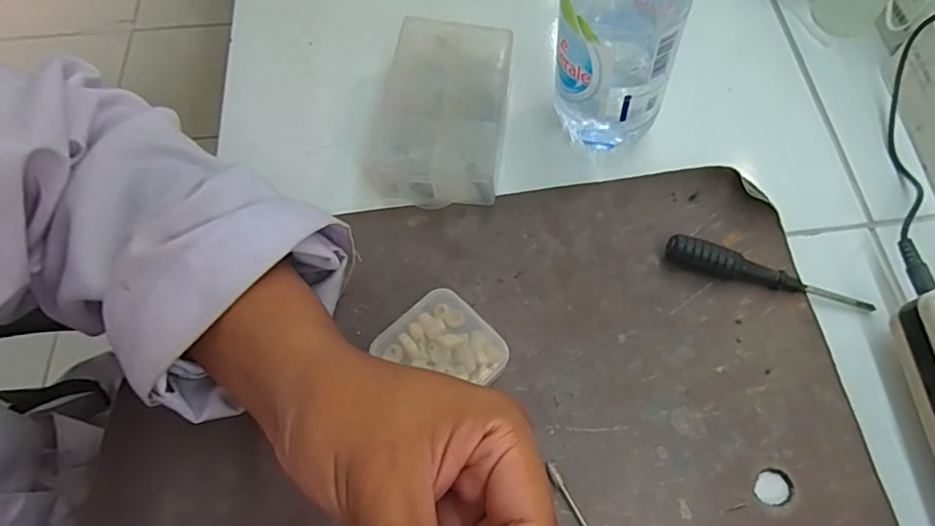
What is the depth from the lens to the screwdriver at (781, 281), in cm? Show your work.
Opposite edges: (665, 246), (875, 309)
Actual size across the view ≈ 12.3 cm
Size in pixels = √((875 − 665)² + (309 − 246)²) = 219 px
Focal length ≈ 530 px
Distance from the camera = focal length × actual size / size in pixels = 530 × 12.3 / 219 = 29.8 cm
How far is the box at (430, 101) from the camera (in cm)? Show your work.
Opposite edges: (452, 22), (426, 208)
Actual size across the view ≈ 11.8 cm
Size in pixels = √((452 − 426)² + (208 − 22)²) = 188 px
Distance from the camera = focal length × actual size / size in pixels = 530 × 11.8 / 188 = 33.3 cm
